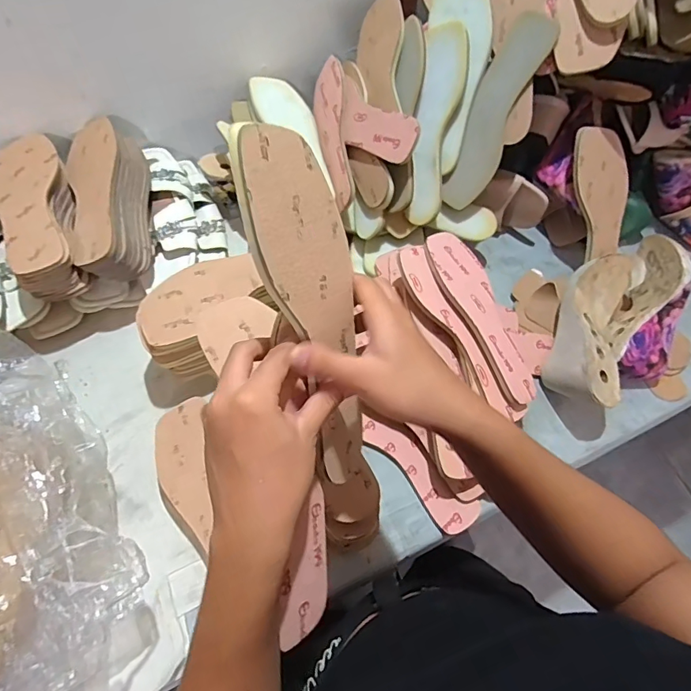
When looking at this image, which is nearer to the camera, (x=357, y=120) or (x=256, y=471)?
(x=256, y=471)

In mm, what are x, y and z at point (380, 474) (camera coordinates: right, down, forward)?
(42, 157, 559)

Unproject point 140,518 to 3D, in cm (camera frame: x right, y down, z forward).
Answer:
(-23.6, 20.0, 52.9)

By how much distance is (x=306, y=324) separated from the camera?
28.9 centimetres

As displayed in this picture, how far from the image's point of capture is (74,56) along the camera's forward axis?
683mm

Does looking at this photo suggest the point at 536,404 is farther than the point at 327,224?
Yes

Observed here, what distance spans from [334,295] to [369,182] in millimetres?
371

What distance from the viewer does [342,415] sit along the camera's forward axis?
1.098 feet

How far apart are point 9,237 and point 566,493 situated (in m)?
0.630

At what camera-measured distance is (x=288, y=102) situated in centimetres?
70.9

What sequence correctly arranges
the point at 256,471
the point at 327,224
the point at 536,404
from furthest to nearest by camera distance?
the point at 536,404, the point at 327,224, the point at 256,471

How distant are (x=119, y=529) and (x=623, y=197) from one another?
2.591 ft

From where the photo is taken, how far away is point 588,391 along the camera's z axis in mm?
536

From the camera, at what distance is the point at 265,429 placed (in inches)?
10.06

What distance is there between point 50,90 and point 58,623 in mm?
718

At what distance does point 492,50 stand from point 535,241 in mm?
288

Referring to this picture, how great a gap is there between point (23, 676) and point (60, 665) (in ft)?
0.072

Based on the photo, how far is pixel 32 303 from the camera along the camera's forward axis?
588mm

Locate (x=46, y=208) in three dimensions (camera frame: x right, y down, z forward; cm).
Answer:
(-36.3, -16.7, 56.1)

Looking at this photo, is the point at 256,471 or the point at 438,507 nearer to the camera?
the point at 256,471

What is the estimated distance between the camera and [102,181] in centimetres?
58.8

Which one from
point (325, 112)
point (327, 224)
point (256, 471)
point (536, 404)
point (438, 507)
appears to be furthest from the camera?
point (325, 112)

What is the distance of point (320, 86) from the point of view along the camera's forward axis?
70.2 centimetres
